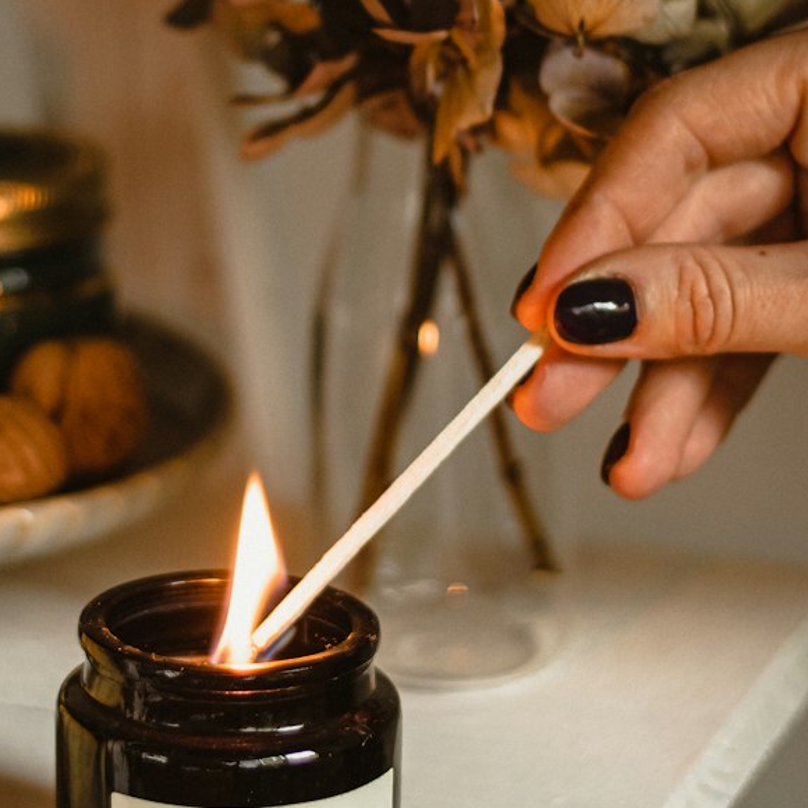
Query: What is the depth value of the jar with white label at (224, 787) (inches)?
Result: ~25.1 inches
Query: Measure how far the jar with white label at (224, 787) and the clear glass vase at (406, 394) are from each other. (Unit: inches)
Result: ~8.0 inches
Query: Next, the distance between the spot at (18, 344) and the wooden matchstick at (393, 495). (Unit: inches)
Result: ~7.5 inches
Query: Which of the wooden matchstick at (393, 495) and the clear glass vase at (406, 394) is the camera farther from?
Result: The clear glass vase
